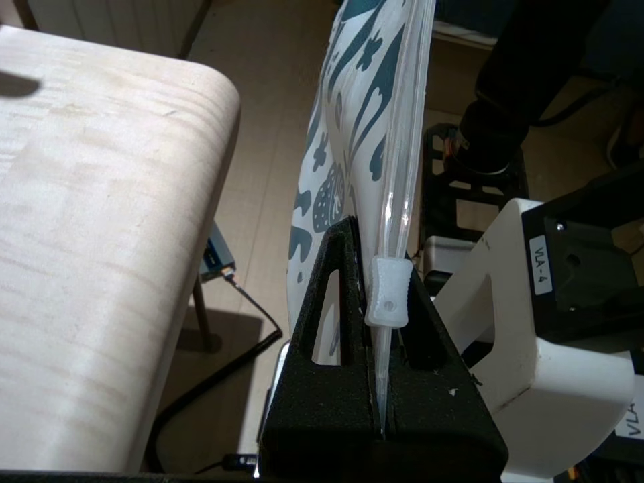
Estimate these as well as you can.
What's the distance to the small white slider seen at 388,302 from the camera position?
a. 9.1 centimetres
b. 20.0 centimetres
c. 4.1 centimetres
a. 9.1 centimetres
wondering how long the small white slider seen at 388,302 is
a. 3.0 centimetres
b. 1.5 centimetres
b. 1.5 centimetres
